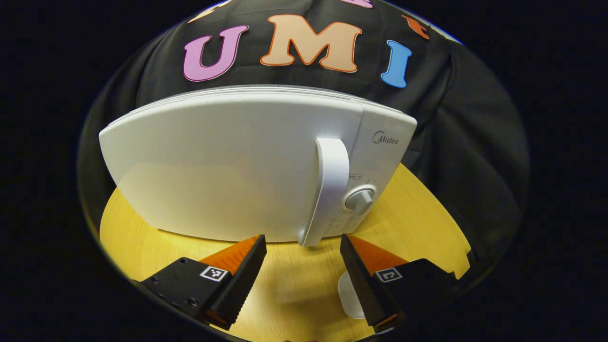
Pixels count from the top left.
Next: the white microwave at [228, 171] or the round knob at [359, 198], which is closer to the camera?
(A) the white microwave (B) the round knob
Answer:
(A)
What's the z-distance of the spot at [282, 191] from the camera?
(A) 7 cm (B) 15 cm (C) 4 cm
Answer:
(B)
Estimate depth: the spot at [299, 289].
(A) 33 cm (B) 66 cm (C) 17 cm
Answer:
(C)
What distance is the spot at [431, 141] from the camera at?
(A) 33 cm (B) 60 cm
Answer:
(B)
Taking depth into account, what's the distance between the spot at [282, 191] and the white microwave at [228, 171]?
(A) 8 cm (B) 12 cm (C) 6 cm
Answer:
(C)
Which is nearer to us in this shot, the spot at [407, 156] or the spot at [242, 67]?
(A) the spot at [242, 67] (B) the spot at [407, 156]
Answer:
(A)
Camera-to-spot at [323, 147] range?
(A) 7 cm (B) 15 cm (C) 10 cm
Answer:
(C)
